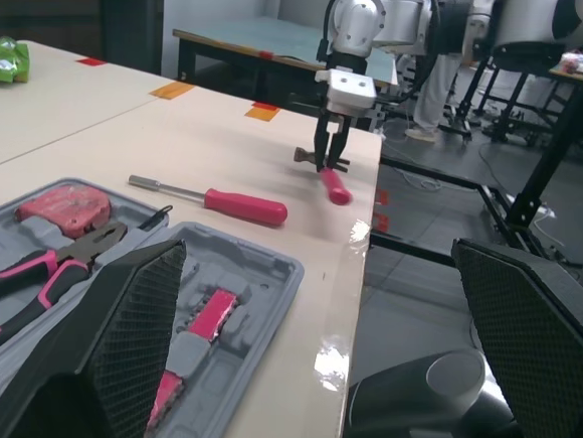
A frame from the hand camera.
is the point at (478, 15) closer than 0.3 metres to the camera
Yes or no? No
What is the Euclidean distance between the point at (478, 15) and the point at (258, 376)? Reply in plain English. It's about 0.396 metres.
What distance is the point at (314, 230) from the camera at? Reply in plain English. Maybe 0.417 metres.
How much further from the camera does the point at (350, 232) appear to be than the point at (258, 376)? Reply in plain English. It's 0.173 metres farther away.
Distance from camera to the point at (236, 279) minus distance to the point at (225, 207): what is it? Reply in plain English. Close to -0.107 metres.
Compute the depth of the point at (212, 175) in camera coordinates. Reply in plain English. The camera is 0.471 metres from the point at (212, 175).
